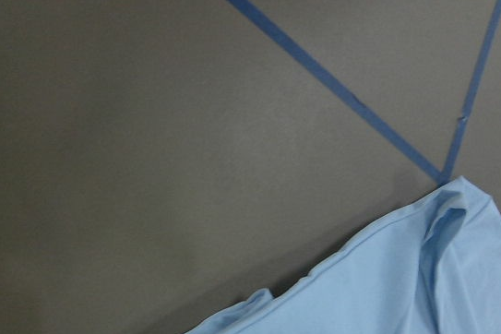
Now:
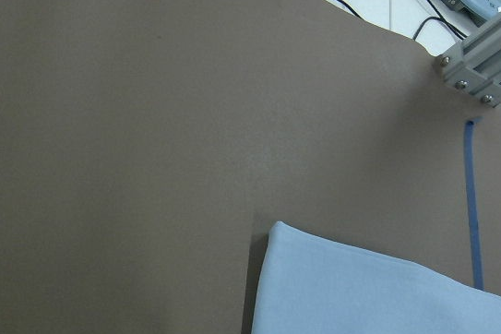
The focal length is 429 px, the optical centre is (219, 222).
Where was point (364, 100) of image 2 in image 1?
out of view
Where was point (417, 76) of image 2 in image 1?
out of view
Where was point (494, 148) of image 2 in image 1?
out of view
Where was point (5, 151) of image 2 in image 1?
out of view
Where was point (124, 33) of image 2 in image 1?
out of view
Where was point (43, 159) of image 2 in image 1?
out of view
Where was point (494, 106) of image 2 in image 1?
out of view
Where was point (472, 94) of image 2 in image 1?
out of view
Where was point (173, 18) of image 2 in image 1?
out of view
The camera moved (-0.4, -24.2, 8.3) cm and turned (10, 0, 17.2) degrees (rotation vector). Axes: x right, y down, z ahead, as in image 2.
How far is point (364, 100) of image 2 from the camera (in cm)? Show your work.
Same point in image 1: out of view, so can't triangulate
Depth ≈ 34.5 cm
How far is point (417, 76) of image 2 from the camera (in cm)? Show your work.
Same point in image 1: out of view, so can't triangulate
Depth ≈ 38.3 cm
